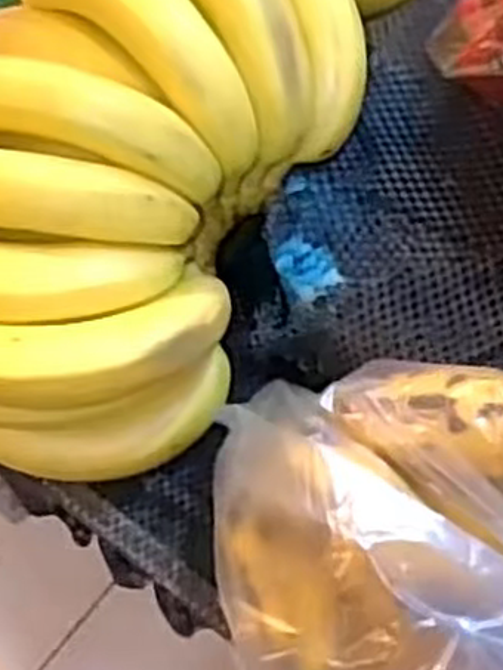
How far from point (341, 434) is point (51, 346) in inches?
5.22

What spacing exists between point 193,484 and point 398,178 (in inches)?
7.44

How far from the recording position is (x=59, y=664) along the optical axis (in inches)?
54.23

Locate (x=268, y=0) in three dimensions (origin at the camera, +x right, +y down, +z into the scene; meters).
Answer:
(0.008, -0.154, 0.487)

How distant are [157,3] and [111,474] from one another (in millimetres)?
228

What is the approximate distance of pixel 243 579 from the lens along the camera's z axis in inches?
18.32

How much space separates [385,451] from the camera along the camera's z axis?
464 millimetres

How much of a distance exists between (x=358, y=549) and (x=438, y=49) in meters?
0.250

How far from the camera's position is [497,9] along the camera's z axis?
502mm

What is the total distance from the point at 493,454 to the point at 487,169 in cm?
16.0

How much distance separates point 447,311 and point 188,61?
0.558ft

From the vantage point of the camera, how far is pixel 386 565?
0.417 metres

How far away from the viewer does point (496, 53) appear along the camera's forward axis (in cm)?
48.5

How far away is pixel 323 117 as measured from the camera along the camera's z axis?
516mm

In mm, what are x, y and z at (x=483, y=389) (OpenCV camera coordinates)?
(100, 24, 452)

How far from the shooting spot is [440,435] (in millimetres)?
454

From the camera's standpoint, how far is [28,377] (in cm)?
44.6

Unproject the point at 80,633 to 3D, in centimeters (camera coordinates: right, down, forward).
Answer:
(-22.3, 39.2, 138.4)
